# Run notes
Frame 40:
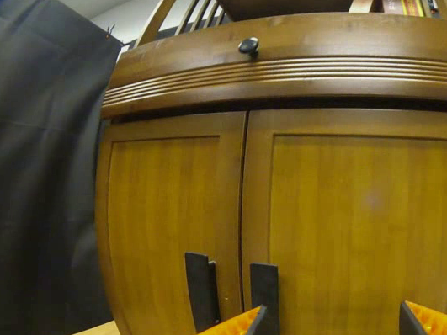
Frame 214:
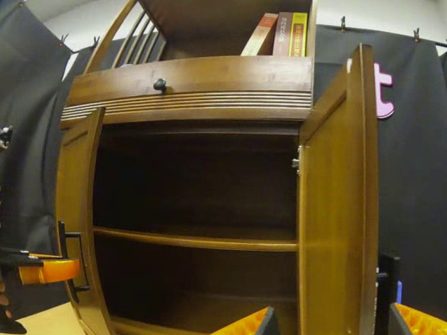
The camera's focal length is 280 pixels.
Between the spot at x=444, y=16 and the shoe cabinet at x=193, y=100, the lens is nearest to the shoe cabinet at x=193, y=100.
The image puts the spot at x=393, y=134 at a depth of 87 cm.
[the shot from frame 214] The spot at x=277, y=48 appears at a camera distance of 66 cm.
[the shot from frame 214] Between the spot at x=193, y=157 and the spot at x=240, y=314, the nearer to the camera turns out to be the spot at x=240, y=314.
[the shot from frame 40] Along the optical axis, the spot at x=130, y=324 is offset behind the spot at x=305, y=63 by 11 cm.
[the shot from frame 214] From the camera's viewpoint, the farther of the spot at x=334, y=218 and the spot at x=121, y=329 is the spot at x=121, y=329.
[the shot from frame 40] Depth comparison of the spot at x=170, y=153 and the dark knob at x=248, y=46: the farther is the spot at x=170, y=153.
